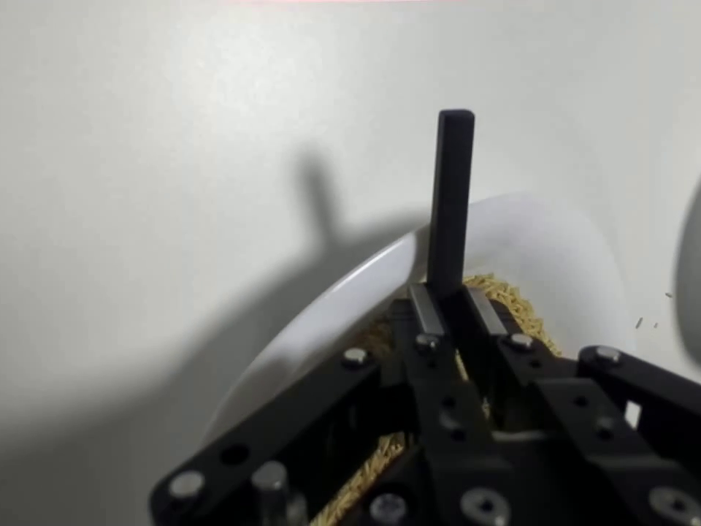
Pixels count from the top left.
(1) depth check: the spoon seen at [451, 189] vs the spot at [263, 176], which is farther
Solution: The spot at [263, 176].
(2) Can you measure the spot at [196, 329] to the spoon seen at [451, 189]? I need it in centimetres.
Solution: 9.4 centimeters.
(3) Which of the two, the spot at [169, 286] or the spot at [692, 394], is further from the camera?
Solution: The spot at [169, 286].
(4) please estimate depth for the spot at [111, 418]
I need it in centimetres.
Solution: 16.5 centimeters.
